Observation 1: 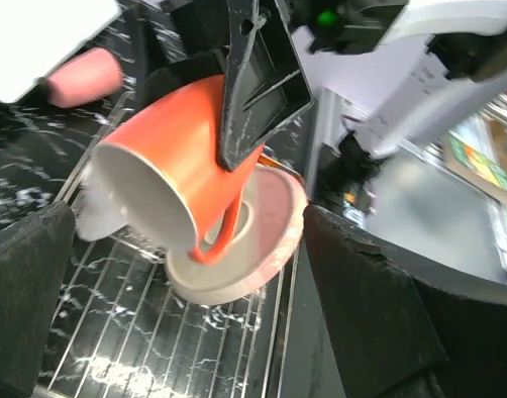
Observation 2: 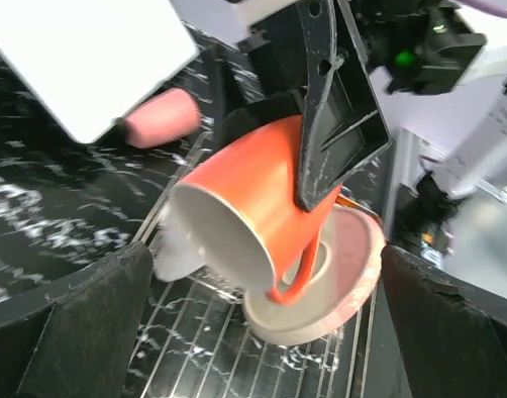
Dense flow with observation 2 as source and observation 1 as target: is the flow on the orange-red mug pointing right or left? left
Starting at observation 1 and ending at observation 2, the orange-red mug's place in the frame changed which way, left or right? right
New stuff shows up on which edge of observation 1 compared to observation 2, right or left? right
